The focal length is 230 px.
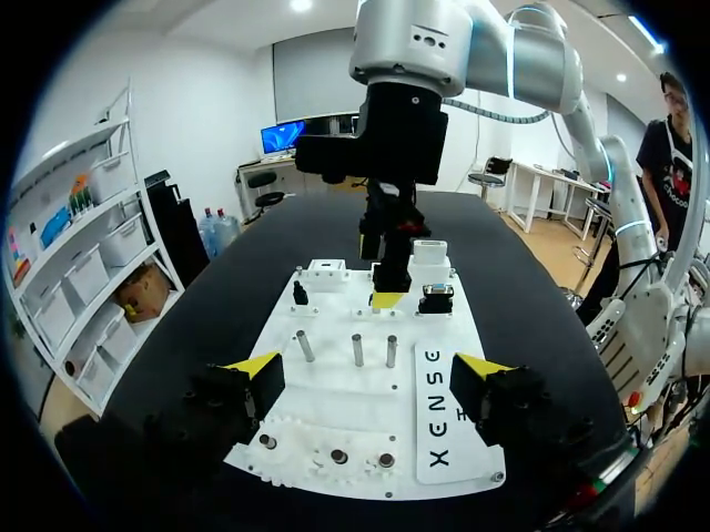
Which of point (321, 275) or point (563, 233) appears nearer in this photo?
point (321, 275)

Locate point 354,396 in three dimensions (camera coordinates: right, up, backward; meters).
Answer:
(-0.010, -0.113, -0.189)

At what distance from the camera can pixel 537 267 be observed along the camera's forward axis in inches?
14.05

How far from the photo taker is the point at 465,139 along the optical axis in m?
2.359

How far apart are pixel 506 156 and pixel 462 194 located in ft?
7.278

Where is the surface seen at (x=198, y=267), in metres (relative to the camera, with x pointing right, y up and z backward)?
(-1.295, 0.026, -1.467)

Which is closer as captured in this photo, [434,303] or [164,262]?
[434,303]

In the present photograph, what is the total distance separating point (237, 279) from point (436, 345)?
1.099 feet

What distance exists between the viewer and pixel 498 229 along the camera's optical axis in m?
0.497

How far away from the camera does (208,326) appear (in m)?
0.271

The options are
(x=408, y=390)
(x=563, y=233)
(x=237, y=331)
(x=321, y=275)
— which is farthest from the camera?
(x=563, y=233)

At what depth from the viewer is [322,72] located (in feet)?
7.411

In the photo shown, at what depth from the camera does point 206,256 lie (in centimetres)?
155.8

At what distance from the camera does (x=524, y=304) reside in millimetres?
280

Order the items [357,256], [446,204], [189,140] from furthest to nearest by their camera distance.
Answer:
[189,140]
[446,204]
[357,256]

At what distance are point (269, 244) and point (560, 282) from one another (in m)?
1.977

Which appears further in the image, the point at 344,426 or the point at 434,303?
the point at 434,303

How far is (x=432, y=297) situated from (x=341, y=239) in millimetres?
269

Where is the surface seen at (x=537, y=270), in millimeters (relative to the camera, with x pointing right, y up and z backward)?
(315, 0, -346)

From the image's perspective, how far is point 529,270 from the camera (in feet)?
1.139

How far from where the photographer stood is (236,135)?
209.9 cm

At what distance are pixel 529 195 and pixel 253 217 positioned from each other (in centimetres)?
342.0

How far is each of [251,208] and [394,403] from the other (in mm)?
2959
